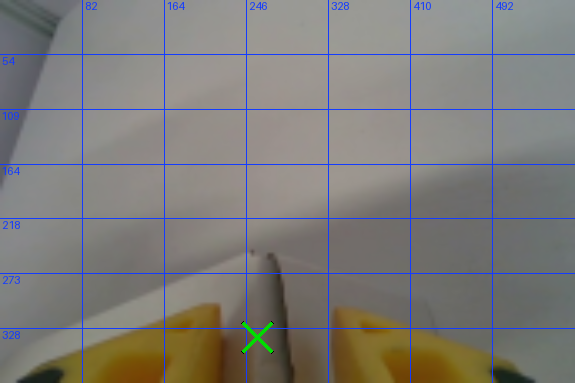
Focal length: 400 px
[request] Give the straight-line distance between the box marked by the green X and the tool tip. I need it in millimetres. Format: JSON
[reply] {"answer_mm": 14}
